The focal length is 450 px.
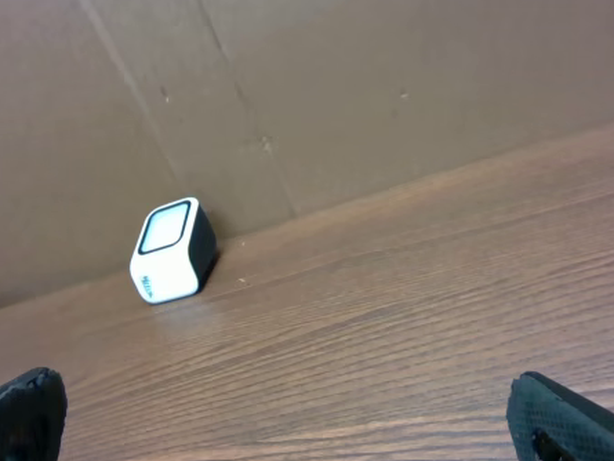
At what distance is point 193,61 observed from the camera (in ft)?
1.884

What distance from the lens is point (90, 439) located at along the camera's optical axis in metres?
0.399

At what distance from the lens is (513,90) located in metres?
0.541

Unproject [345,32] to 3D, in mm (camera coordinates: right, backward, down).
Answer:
(46, -533, -237)

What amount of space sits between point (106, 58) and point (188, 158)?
167 mm

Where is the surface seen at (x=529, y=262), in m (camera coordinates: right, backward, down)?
(0.188, -0.382, 0.027)

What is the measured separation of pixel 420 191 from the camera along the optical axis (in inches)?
22.74

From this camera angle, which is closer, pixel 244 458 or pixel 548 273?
pixel 244 458

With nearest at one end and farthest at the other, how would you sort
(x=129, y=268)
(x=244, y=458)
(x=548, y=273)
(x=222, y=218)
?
(x=244, y=458) < (x=548, y=273) < (x=222, y=218) < (x=129, y=268)

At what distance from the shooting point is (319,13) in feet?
1.726

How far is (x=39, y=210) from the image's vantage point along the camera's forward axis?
73.3 centimetres

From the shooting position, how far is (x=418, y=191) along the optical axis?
22.74 inches

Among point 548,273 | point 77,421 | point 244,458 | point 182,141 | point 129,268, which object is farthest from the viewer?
point 129,268

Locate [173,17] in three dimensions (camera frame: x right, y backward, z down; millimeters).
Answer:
(-167, -551, -266)

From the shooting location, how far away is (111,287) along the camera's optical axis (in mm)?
695

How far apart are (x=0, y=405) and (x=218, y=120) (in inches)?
22.40

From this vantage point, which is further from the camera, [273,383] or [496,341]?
[273,383]

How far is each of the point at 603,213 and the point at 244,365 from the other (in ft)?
1.143

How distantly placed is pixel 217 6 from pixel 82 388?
46.8 cm

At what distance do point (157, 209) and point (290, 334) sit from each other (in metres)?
0.318

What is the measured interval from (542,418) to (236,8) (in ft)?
1.837

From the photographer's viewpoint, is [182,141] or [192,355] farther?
[182,141]

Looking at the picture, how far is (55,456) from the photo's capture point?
92 mm
